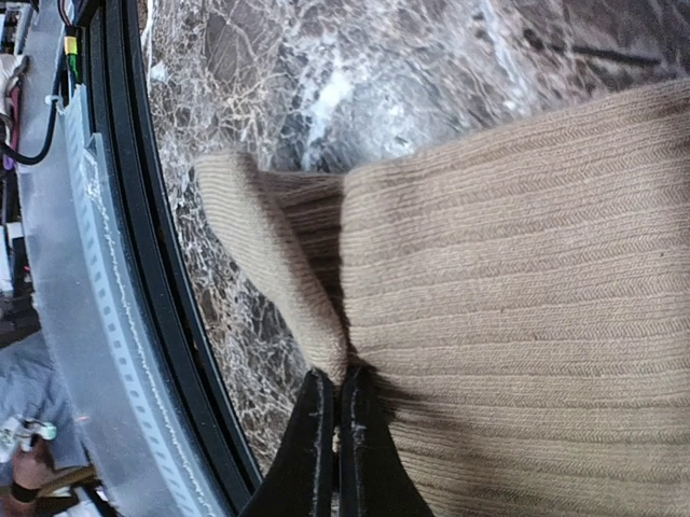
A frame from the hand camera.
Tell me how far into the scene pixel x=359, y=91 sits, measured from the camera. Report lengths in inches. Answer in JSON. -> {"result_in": 3.1}
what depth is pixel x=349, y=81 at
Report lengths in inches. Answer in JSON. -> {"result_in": 3.1}
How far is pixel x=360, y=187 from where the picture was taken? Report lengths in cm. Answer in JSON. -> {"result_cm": 7.4}
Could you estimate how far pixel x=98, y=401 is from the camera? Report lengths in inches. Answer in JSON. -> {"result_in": 10.9}
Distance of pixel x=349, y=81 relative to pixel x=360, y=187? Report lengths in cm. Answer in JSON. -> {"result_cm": 2.8}
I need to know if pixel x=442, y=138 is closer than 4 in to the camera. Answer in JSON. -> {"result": true}
